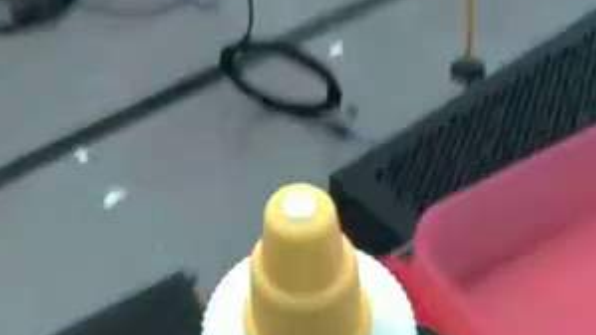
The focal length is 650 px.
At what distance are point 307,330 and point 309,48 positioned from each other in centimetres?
167.4

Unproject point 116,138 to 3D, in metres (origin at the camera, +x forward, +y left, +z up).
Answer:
(1.519, 0.431, 0.068)

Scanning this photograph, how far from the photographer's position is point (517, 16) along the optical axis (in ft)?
5.828

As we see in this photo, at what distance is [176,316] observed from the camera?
25.67 inches

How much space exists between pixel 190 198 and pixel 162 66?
0.465 m

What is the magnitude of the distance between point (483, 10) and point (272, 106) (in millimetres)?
662

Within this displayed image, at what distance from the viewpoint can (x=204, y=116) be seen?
61.39 inches

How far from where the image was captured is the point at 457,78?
3.915ft

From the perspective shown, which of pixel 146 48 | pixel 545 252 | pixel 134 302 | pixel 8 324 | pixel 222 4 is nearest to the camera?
pixel 545 252

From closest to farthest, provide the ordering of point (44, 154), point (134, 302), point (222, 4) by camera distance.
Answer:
point (134, 302) < point (44, 154) < point (222, 4)

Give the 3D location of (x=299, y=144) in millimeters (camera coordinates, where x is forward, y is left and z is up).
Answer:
(1480, -2, 49)

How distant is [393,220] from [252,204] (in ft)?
2.457

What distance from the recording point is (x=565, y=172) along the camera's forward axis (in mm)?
260

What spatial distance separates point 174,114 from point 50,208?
1.222 feet

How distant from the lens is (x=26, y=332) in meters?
1.173

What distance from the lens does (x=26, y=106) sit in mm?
1611

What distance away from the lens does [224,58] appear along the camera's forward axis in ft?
4.708

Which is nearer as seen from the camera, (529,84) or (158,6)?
(529,84)

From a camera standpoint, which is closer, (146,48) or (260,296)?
(260,296)

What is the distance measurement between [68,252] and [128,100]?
46.5 cm

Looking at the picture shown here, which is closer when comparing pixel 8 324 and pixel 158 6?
pixel 8 324

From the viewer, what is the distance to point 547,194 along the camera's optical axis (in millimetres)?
265

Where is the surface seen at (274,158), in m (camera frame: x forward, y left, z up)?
(1.453, 0.056, 0.018)
